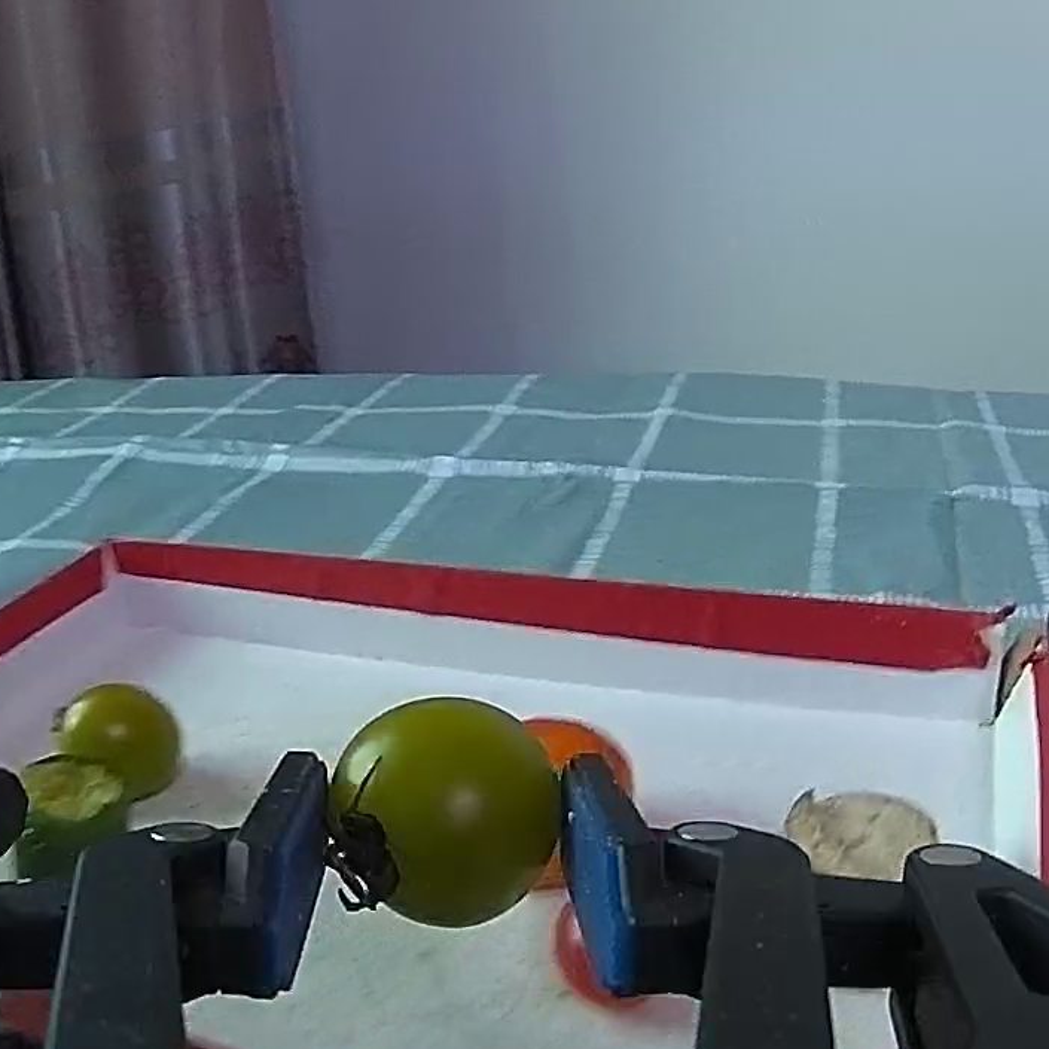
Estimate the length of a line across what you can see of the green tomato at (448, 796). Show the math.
Actual size ≈ 3.0 cm
Endpoints: (404, 703), (503, 913)
Apparent size = √((503 − 404)² + (913 − 703)²) = 232 px
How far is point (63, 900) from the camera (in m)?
0.087
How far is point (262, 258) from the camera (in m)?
1.457
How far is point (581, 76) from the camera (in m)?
1.159
